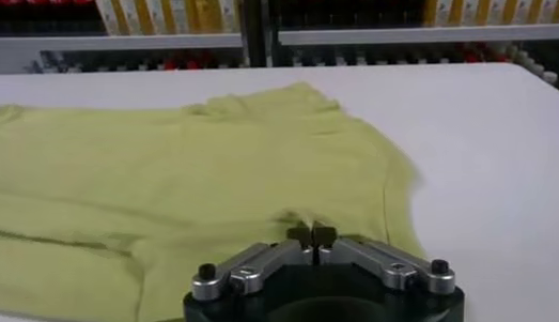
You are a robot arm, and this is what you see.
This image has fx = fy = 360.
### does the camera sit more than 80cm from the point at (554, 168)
no

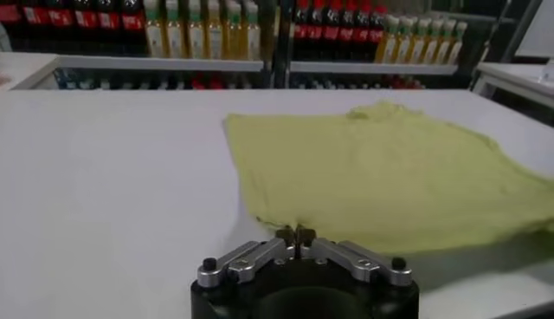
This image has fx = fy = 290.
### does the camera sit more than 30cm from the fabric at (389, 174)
yes

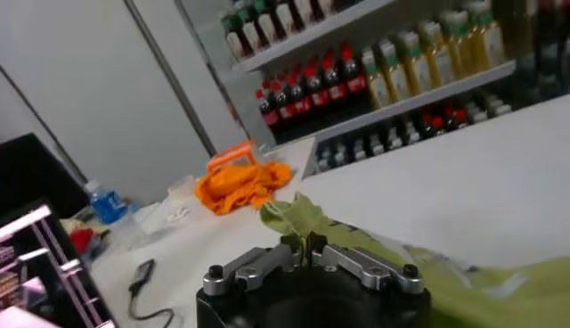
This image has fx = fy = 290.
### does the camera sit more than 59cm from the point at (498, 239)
no

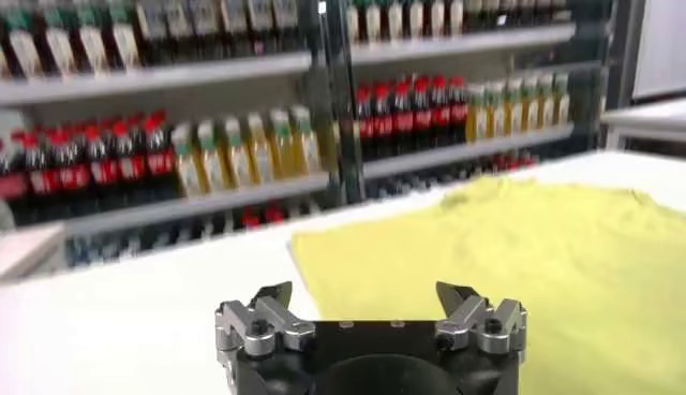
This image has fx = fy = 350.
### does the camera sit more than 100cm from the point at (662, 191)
no

